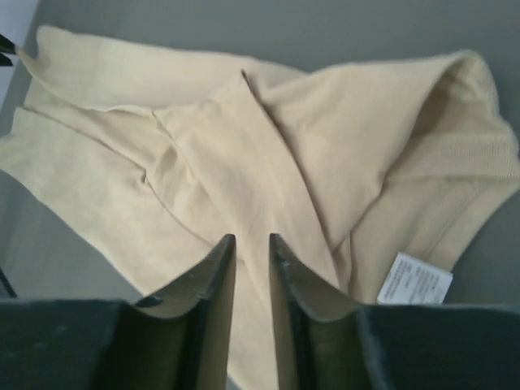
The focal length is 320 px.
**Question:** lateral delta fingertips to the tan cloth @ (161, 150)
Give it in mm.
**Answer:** 95 mm left or so.

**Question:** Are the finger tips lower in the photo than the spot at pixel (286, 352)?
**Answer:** No.

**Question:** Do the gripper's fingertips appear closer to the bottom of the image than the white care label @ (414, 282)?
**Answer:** No.

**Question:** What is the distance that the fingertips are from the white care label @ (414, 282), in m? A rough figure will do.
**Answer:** I estimate 0.10 m.

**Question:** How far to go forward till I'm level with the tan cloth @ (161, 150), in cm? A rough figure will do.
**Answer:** It's 16 cm.

